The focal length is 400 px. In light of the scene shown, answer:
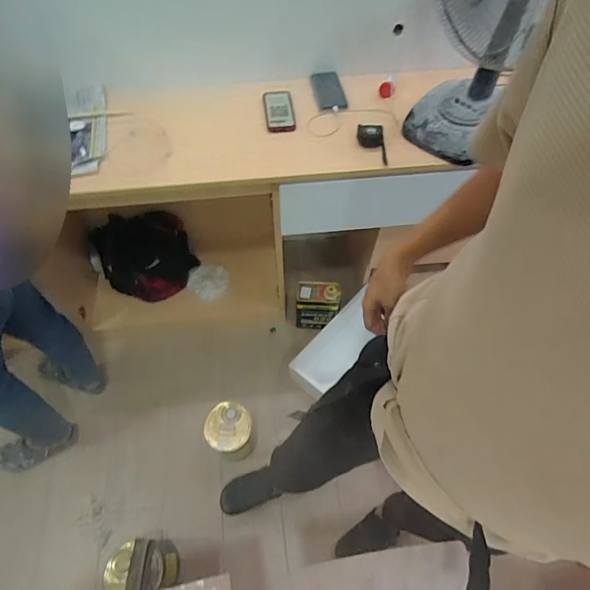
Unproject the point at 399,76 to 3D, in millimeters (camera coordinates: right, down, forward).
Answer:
(307, -640, 1169)

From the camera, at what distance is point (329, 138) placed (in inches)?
42.19

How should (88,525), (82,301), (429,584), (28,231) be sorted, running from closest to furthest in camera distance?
(429,584) < (28,231) < (88,525) < (82,301)

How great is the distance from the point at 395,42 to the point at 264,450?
57.02 inches

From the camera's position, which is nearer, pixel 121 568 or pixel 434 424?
pixel 434 424

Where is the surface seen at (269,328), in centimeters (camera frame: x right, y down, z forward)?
(-11.1, 14.9, 174.9)

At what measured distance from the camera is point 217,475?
1.506m

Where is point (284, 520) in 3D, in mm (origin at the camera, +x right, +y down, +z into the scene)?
(-35, 753, 1329)

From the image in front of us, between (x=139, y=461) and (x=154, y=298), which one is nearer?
(x=139, y=461)

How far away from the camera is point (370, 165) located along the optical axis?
1.028 m

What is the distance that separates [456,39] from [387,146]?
269mm

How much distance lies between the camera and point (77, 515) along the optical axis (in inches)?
54.16

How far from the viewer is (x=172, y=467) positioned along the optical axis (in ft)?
4.948

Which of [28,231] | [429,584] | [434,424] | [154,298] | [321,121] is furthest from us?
[154,298]

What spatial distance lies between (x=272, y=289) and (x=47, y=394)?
97.8cm

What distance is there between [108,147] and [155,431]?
106.5 centimetres

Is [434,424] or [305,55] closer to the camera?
[434,424]

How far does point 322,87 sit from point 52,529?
66.57 inches

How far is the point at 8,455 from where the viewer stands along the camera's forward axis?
56.62 inches

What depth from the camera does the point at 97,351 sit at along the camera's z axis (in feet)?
5.381

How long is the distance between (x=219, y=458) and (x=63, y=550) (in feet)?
1.877

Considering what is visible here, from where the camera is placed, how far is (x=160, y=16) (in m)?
0.978

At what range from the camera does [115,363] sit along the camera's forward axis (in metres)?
1.619
